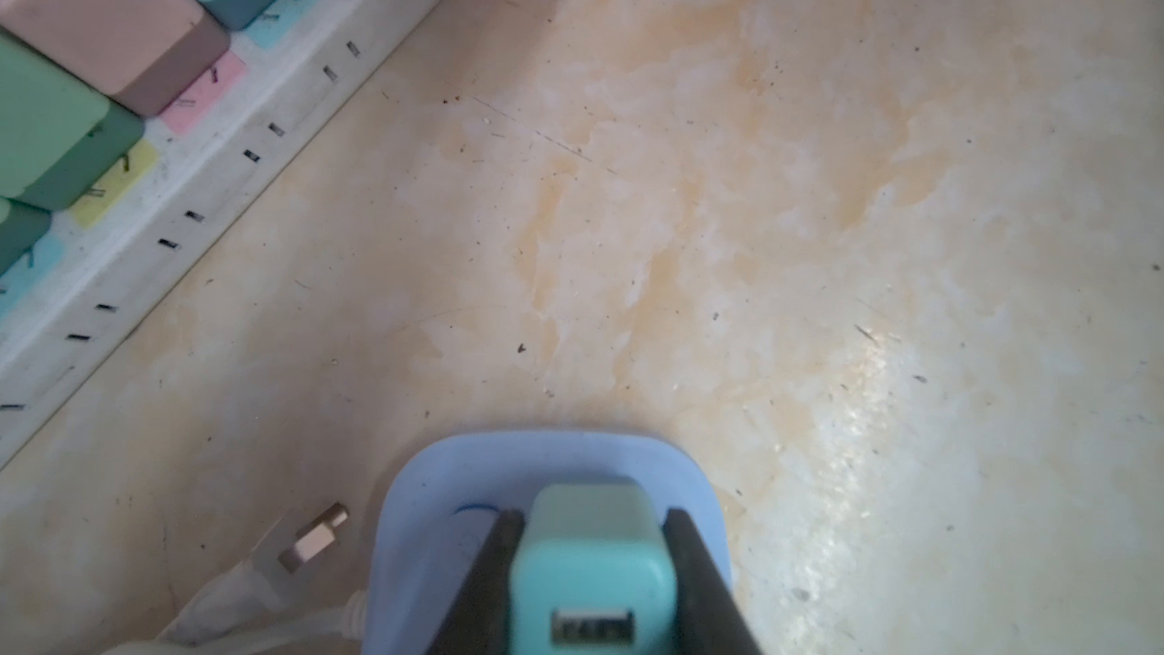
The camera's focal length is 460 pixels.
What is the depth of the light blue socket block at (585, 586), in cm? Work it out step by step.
Physical size: about 2.5 cm
Endpoints: (510, 586), (676, 586)
Size in the image = 676 - 510 = 166 px
Distance = focal length * physical size / size in the image = 460 * 2.5 / 166 = 6.9 cm
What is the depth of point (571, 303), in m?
0.168
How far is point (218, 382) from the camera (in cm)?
17.2
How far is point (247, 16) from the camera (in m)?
0.169
